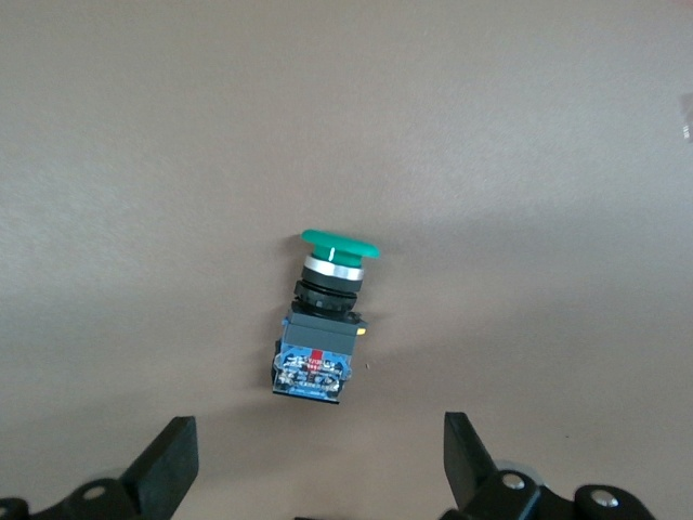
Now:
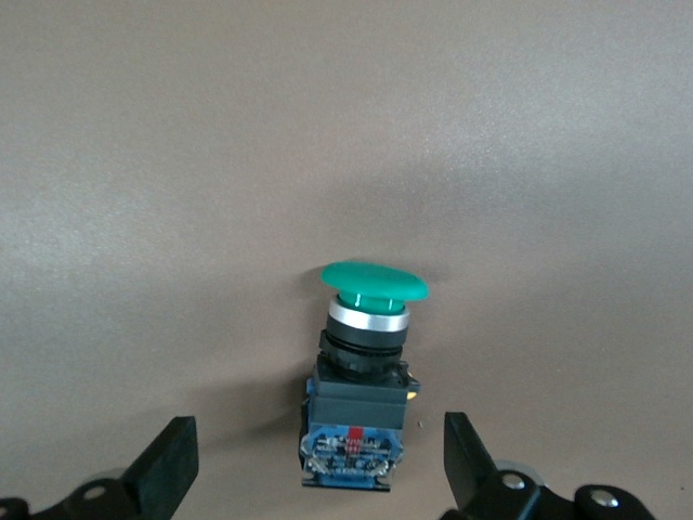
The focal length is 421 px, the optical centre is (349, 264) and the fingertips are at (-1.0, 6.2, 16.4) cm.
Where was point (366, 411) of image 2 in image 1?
[326, 338]
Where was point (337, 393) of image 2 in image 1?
[306, 323]
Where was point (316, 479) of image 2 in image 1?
[284, 389]
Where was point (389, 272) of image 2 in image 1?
[352, 239]
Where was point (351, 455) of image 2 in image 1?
[312, 372]
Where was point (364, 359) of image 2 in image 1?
[328, 298]
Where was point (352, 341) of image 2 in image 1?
[320, 284]
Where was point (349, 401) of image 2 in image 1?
[314, 330]
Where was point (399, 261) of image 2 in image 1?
[360, 236]
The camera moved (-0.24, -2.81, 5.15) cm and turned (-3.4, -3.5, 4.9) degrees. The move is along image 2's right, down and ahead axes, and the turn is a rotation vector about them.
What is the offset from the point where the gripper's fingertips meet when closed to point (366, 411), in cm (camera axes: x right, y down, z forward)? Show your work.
Match in image 1: (326, 338)
Lens distortion: small
Corrected for the turn = (326, 338) rotated by (3.4, 3.5, -4.9) degrees = (357, 313)
Shift in y = 313 - 411 = -98 px
Pixels from centre = 313 - 264 = 49 px
Depth = (focal length · move down - pixels from centre · move ahead) / shift = (421 · (-2.81) - 49 · 5.15) / (-98) = (-1183.01 - 252.35) / (-98) = -1435.36 / (-98) = 14.6 cm
Right of the camera = (x - centre x) · depth / focal length = (366 - 349) · 14.6 / 421 = 0.6 cm
Down from the camera = (y - centre y) · depth / focal length = (411 - 264) · 14.6 / 421 = 5.1 cm
Offset = (right, down, depth) - fingertips = (0.6, 5.1, 14.6) - (-1.0, 6.2, 16.4) = (1.6, -1.1, -1.8) cm
Would the fingertips close on that exact spot? maybe
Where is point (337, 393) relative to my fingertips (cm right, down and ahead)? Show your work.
Match in image 1: (306, 323)
Lens distortion: small
Corrected for the turn = (306, 323) rotated by (3.4, 3.5, -4.9) degrees = (336, 300)
Shift in y = 300 - 393 = -93 px
Pixels from centre = 300 - 264 = 36 px
Depth = (focal length · move down - pixels from centre · move ahead) / shift = (421 · (-2.81) - 36 · 5.15) / (-93) = (-1183.01 - 185.4) / (-93) = -1368.41 / (-93) = 14.7 cm
Right of the camera = (x - centre x) · depth / focal length = (337 - 349) · 14.7 / 421 = -0.4 cm
Down from the camera = (y - centre y) · depth / focal length = (393 - 264) · 14.7 / 421 = 4.5 cm
Offset = (right, down, depth) - fingertips = (-0.4, 4.5, 14.7) - (-1.0, 6.2, 16.4) = (0.6, -1.7, -1.7) cm
Would the fingertips close on that exact spot? no
